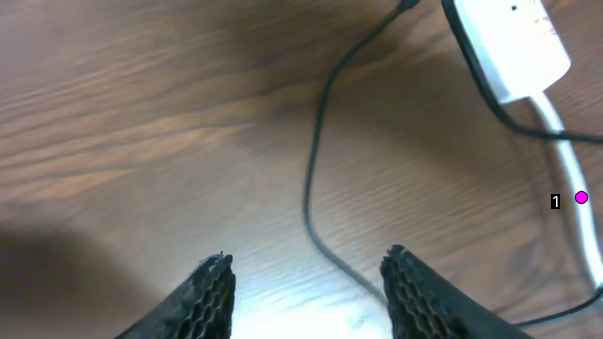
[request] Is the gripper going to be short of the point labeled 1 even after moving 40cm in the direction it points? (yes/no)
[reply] No
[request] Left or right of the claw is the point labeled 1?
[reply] Should be right.
